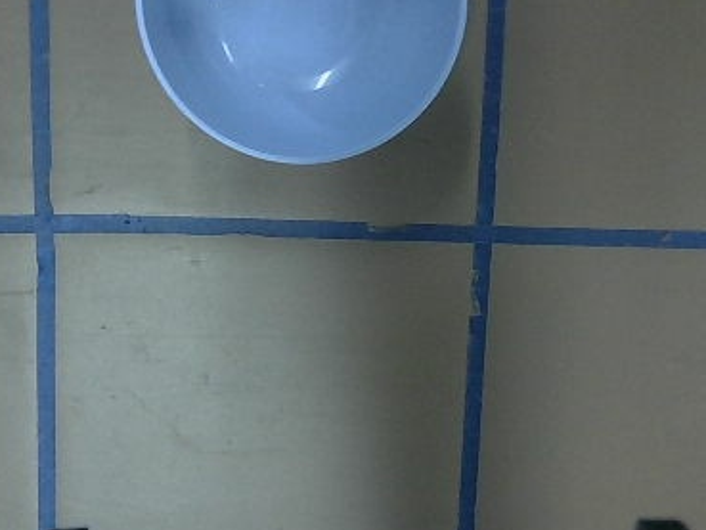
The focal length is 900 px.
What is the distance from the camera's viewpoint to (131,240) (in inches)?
19.14

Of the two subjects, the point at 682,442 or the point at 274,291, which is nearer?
the point at 274,291

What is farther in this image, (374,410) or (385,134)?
(374,410)

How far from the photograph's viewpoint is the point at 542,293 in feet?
1.68

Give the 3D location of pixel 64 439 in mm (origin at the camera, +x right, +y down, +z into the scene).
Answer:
(-165, 99, 507)

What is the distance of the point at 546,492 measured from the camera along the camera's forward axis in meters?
0.54

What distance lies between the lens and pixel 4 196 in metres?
0.48

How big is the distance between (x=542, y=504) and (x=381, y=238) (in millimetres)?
187

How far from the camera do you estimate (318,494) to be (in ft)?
1.73

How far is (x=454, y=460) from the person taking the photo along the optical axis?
20.84 inches

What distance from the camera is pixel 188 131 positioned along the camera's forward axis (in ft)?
1.56

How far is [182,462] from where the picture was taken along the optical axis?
516 millimetres

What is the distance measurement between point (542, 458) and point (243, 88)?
273 mm

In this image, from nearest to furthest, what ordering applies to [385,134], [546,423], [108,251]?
[385,134], [108,251], [546,423]

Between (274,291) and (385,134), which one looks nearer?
(385,134)

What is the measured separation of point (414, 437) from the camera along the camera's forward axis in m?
0.52

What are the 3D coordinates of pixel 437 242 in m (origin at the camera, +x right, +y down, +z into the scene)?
(0.046, -0.013, 0.501)

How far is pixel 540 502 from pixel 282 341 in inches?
7.12

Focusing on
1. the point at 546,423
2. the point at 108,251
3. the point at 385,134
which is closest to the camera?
the point at 385,134

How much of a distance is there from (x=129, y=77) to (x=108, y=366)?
162 millimetres

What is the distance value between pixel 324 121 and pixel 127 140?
0.11 metres

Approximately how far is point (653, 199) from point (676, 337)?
8.1cm

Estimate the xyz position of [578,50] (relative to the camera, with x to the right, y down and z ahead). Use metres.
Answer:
(0.121, -0.115, 0.483)
